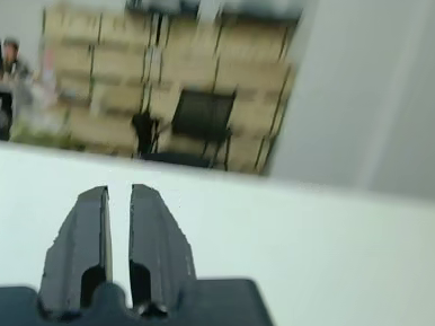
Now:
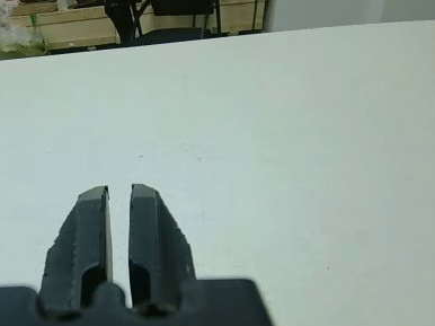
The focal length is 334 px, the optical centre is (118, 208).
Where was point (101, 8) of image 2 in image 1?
[127, 121]
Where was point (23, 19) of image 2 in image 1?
[57, 113]
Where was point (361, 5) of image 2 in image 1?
[353, 169]
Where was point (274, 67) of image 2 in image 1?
[293, 220]
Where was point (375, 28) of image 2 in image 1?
[379, 204]
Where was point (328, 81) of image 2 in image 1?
[344, 247]
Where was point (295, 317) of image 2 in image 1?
out of view
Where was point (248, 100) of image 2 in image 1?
[273, 249]
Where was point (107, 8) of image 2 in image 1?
[133, 122]
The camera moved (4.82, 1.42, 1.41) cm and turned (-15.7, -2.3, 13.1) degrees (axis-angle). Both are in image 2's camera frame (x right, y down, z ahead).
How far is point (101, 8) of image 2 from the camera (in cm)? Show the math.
Same point in image 1: (127, 121)
Lens distortion: small
Corrected for the turn = (127, 121) rotated by (15.7, 2.3, -13.1) degrees = (109, 12)
Disparity in x = 109 - 101 = 8 px, too small to triangulate
Estimated depth ≈ 228.6 cm
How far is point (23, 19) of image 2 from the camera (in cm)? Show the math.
Same point in image 1: (57, 113)
Lens distortion: small
Corrected for the turn = (57, 113) rotated by (15.7, 2.3, -13.1) degrees = (31, 23)
Disparity in x = 31 - 23 = 8 px, too small to triangulate
Estimated depth ≈ 244.3 cm
